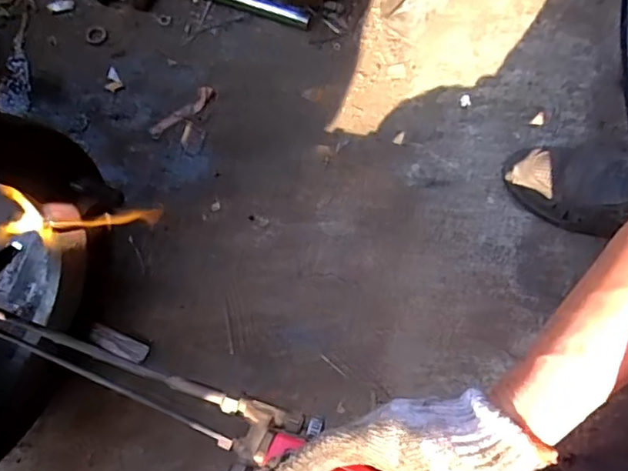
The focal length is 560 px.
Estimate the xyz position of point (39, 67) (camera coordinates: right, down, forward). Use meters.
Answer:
(-0.378, -0.230, 0.788)

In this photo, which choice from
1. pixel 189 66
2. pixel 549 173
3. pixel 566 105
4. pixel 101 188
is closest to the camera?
pixel 101 188

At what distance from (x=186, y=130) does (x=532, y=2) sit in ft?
1.616

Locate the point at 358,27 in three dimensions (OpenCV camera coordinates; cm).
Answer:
(6.2, -28.9, 79.8)

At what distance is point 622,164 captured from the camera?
2.048 feet

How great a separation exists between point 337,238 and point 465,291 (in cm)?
16.8

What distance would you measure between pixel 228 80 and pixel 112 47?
6.75 inches

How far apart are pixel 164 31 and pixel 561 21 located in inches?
21.40

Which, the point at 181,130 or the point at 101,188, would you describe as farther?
the point at 181,130

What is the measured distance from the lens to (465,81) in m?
0.742

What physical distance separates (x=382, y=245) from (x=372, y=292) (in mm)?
60

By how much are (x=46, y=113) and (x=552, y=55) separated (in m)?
0.675

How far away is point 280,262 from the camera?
27.35 inches

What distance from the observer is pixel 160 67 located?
2.595 ft

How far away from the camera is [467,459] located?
1.061 ft

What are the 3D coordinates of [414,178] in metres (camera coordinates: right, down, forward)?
(0.128, -0.071, 0.716)

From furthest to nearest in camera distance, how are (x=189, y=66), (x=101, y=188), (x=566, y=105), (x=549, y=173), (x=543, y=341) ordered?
(x=189, y=66) → (x=566, y=105) → (x=549, y=173) → (x=101, y=188) → (x=543, y=341)

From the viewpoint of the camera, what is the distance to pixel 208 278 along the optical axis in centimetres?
68.9

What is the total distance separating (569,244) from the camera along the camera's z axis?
65.6 centimetres

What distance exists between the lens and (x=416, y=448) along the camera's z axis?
1.085 feet

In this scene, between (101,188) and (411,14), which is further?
(411,14)

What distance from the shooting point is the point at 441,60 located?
754 millimetres

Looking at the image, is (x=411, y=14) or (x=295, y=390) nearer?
(x=295, y=390)
